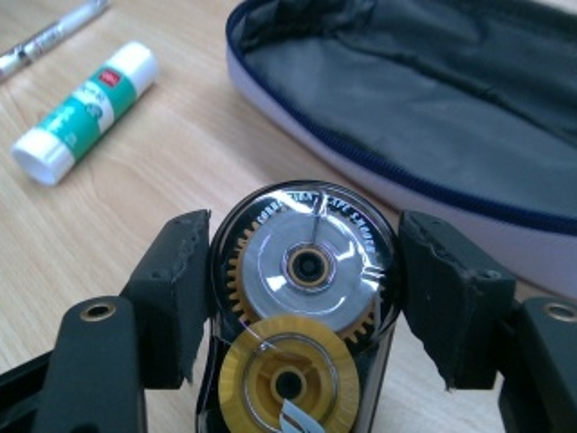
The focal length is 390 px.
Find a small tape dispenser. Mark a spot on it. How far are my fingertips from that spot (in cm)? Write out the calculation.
Where the fingertips would meet: at (302, 239), depth ≈ 11.2 cm
Small tape dispenser: at (305, 291), depth ≈ 8.7 cm
Forward = object depth - fingertip depth = 8.7 - 11.2 = -2.5 cm
Right of the fingertips ≈ -0.1 cm
Down from the fingertips ≈ 1.0 cm
Distance = √(forward² + right² + down²) = √((-2.5)² + (-0.1)² + 1.0²) = 2.7 cm
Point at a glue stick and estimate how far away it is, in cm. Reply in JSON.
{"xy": [47, 150], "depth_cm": 18.5}
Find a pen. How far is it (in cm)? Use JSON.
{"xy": [26, 51], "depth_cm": 26.7}
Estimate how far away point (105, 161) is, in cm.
20.8
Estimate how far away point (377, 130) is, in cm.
19.7
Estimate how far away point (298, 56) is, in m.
0.234
